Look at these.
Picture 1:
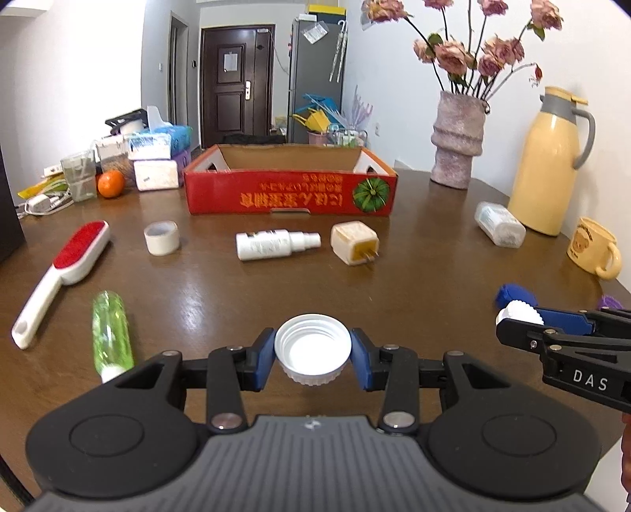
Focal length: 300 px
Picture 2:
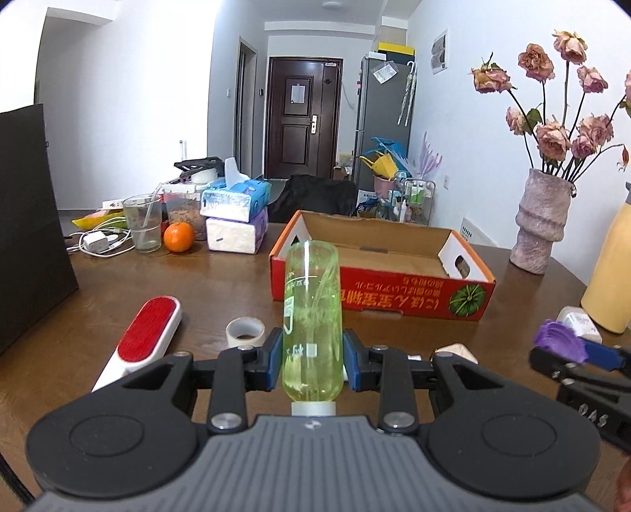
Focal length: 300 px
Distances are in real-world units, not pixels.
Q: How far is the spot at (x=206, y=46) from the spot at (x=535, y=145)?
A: 108 in
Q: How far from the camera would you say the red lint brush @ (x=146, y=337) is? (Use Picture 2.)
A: 11 in
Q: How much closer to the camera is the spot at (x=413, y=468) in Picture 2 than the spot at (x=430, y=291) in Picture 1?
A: 10 in
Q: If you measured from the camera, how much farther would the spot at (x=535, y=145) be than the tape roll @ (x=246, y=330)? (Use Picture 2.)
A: 20 in
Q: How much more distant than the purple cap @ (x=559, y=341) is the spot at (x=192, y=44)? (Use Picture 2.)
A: 74 in
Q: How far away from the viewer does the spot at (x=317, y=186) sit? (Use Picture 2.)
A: 73 in
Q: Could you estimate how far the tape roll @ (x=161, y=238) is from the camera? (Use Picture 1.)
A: 13 in
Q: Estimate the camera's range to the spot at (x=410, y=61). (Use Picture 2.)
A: 97 in
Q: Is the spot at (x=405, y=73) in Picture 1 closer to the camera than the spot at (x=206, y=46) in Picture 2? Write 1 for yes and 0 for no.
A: 1
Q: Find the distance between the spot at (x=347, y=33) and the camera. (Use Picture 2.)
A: 141 in
